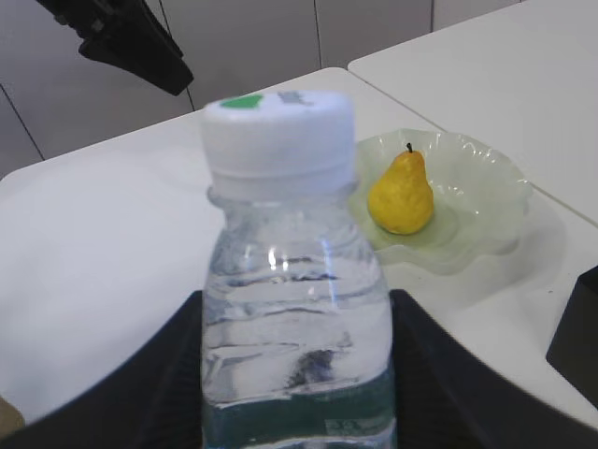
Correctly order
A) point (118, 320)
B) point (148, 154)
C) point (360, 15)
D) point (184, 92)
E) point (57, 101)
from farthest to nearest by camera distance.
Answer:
1. point (360, 15)
2. point (184, 92)
3. point (57, 101)
4. point (148, 154)
5. point (118, 320)

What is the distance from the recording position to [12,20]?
103.6 cm

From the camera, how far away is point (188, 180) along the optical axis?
66.7 centimetres

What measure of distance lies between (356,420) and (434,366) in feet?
0.072

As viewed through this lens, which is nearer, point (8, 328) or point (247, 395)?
point (247, 395)

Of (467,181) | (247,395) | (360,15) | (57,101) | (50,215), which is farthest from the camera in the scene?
(360,15)

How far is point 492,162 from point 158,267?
1.330ft

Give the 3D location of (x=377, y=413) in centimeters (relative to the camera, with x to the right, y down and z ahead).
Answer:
(1.5, 4.2, 9.4)

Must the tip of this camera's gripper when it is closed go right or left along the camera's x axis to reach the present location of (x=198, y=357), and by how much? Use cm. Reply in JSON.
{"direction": "left", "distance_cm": 2.0}

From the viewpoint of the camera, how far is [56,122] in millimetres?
1191

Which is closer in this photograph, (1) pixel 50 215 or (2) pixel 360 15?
(1) pixel 50 215

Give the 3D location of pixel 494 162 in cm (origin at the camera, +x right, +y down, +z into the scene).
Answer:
(22.2, -5.1, 52.8)

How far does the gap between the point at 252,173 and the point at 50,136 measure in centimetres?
129.7

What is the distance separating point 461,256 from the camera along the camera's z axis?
47.7 cm

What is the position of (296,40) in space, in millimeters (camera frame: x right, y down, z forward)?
(-13, -506, 1399)

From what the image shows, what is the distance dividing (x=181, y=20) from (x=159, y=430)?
1.296 metres

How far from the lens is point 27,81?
1114 mm

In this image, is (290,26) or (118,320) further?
(290,26)

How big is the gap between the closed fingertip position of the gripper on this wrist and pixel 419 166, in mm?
397

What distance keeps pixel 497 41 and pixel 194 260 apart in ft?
2.408

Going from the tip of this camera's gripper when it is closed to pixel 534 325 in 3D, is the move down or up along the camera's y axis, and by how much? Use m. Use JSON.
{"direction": "down", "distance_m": 0.081}

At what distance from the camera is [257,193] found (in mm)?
91

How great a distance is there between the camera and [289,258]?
0.095 m

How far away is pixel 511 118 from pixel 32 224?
0.701 meters

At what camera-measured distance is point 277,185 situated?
0.090 meters

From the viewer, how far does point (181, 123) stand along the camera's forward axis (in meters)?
0.803

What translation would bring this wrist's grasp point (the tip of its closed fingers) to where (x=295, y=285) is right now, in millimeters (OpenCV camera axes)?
(0, -9, -27)
